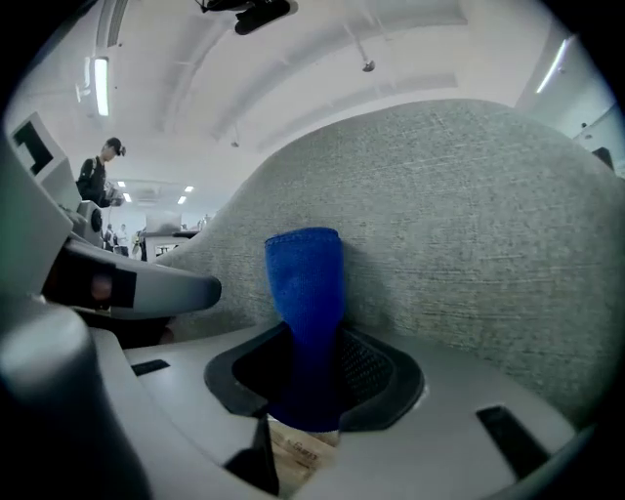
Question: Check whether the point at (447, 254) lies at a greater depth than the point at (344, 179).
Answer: no

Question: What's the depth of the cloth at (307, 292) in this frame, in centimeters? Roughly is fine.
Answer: 9 cm

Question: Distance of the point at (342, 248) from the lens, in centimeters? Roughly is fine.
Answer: 9 cm

